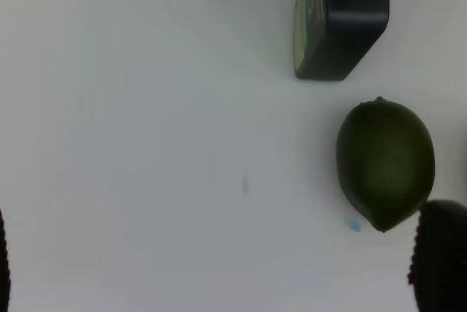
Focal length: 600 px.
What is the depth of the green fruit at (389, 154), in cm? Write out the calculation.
True size: about 6.5 cm
Edge pixels: (346, 198), (422, 122)
Apparent size = sqrt((422 - 346)^2 + (198 - 122)^2) = 107 px
Depth = focal length * true size / apparent size = 600 * 6.5 / 107 = 36.4 cm
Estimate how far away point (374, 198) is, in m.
0.358
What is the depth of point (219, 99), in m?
0.427
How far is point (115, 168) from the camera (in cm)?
40.7
